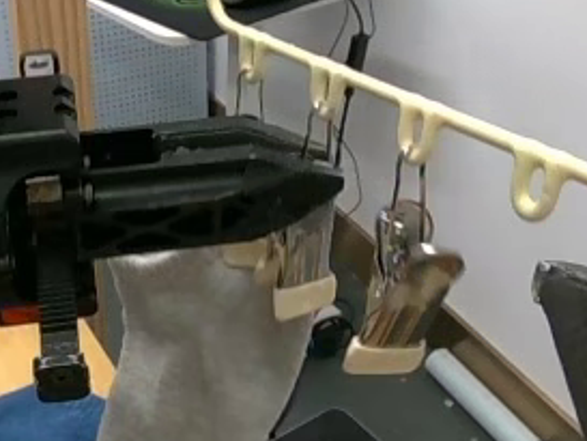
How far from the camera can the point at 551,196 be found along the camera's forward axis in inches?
7.95

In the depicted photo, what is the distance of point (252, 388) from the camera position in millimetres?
303

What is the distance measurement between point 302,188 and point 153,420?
0.405 feet

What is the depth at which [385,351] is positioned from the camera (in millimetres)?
253

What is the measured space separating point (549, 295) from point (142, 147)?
0.487 feet

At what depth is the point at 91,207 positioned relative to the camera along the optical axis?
8.37 inches

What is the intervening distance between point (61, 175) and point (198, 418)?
0.135 meters

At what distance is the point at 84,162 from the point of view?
0.742 feet

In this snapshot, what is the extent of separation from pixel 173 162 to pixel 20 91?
0.151ft

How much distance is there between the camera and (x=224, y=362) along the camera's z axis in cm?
29.4

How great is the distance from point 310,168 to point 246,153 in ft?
0.063

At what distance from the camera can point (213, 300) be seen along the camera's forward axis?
0.276 m

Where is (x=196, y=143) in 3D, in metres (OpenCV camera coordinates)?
(-0.028, -0.022, 0.241)

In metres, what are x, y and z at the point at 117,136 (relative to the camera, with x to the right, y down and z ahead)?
(-0.050, -0.024, 0.233)

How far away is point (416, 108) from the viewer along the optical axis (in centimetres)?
23.1

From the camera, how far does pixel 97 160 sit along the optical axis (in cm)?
23.1

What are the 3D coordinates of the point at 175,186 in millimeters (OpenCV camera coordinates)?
(-32, -9, 221)
